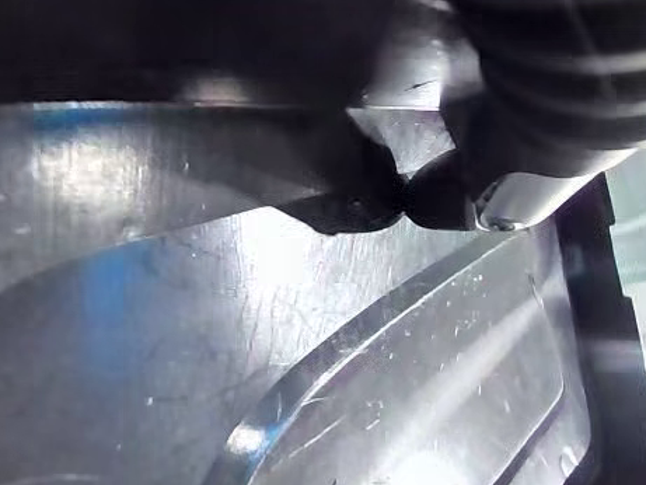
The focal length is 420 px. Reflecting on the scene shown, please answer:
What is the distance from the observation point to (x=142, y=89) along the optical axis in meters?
0.077

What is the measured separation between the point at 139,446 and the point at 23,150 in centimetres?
5.6

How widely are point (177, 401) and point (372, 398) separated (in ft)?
0.197

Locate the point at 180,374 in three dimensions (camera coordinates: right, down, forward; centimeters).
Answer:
(-2.9, 2.6, 8.5)

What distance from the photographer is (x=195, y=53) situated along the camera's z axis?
0.240 feet

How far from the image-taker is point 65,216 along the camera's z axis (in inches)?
2.81

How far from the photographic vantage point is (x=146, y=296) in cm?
8.0

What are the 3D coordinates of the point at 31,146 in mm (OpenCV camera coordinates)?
(-48, -16, 69)

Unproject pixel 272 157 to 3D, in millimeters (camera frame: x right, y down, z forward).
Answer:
(-12, -20, 101)

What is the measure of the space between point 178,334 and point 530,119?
0.074m

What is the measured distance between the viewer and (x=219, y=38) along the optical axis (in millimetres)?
71

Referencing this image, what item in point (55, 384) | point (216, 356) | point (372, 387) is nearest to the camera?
point (55, 384)

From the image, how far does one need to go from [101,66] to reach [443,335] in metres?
0.131

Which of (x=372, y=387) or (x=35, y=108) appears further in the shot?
(x=372, y=387)

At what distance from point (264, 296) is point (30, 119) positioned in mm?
56

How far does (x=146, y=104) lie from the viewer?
80 mm

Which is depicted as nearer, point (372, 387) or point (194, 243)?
point (194, 243)

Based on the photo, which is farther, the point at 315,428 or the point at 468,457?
the point at 468,457

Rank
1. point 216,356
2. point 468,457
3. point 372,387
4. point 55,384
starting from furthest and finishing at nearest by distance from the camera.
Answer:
point 468,457, point 372,387, point 216,356, point 55,384

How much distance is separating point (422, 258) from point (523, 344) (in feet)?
0.230

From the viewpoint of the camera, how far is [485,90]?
0.070 m

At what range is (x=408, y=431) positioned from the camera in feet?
0.438

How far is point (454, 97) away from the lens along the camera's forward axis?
0.099 meters
